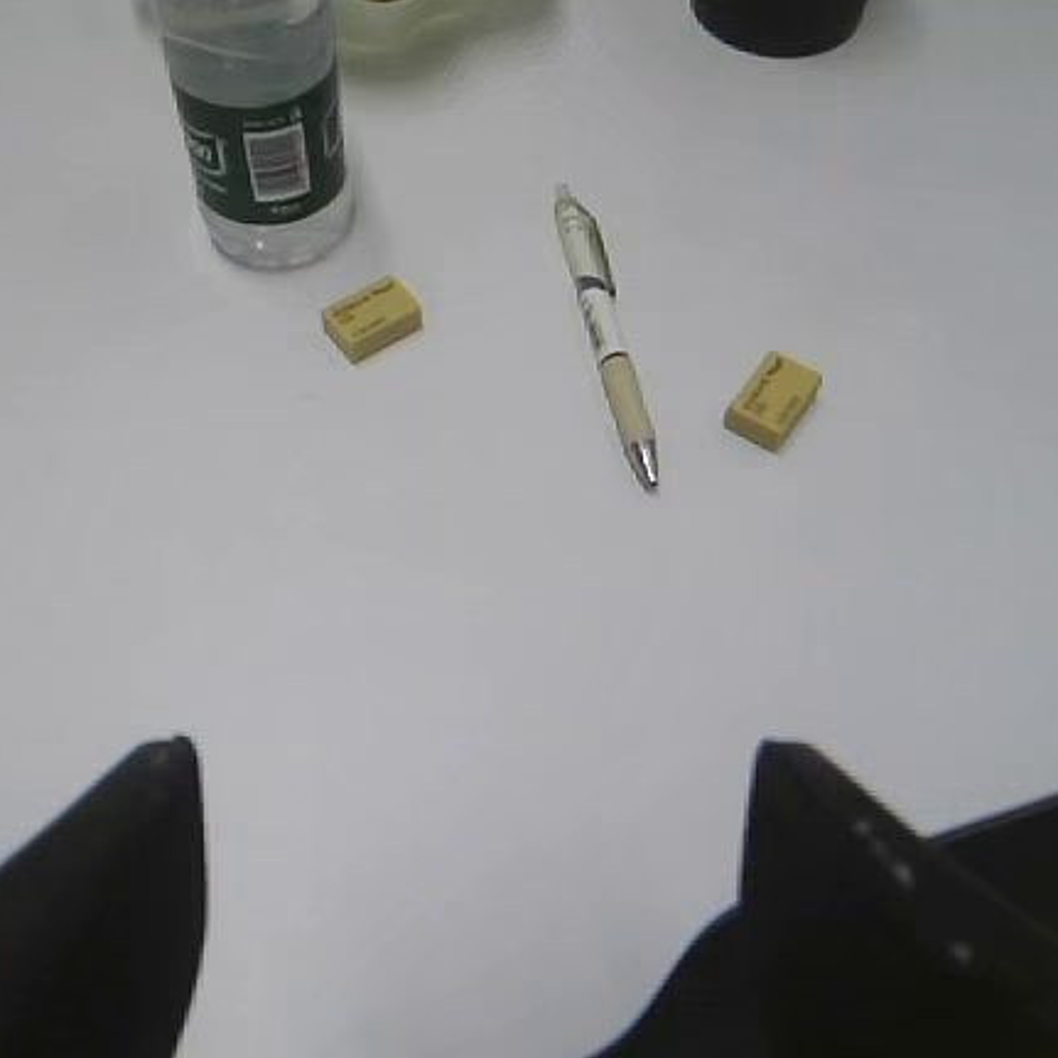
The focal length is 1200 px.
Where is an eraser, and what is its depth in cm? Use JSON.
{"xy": [774, 401], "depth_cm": 41.5}
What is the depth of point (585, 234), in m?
0.465
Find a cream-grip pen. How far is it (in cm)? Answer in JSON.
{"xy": [578, 227], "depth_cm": 46.8}
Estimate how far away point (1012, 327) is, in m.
0.448
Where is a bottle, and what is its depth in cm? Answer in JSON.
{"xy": [244, 20], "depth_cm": 38.5}
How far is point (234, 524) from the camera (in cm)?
40.2
